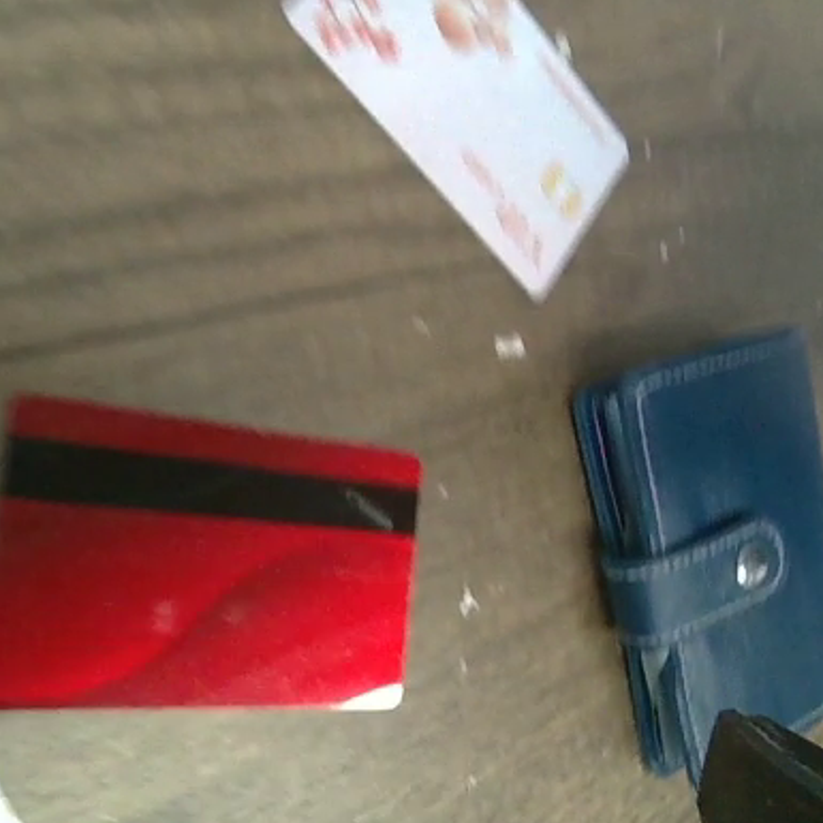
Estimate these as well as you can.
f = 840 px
For the fingers to point straight at the white card at (415, 24), how much horizontal and vertical travel is needed? Answer: 16 millimetres right / 82 millimetres up.
The gripper must shift which way to line up with the card holder at (702, 452), left or right? Answer: Right.
Must the jaws be moved left so they line up with the thin glossy red card at (184, 563)? Answer: Yes.
Compute the distance along the gripper's forward axis from the finger tips to the thin glossy red card at (184, 563). Answer: About 63 millimetres.
